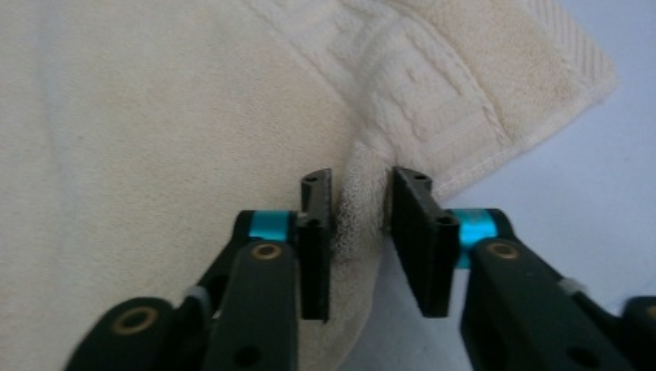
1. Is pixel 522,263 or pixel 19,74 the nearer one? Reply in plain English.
That's pixel 522,263.
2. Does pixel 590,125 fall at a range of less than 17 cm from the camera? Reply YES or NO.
YES
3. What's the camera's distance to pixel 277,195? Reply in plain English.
I'd say 11.2 cm.
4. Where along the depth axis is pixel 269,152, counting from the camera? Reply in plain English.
It's about 12.1 cm away.
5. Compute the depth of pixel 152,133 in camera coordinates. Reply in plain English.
Roughly 12.7 cm.
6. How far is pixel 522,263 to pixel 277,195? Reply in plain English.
Roughly 7.3 cm in a straight line.
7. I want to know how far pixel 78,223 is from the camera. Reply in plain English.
Pixel 78,223 sits about 11.5 cm away.
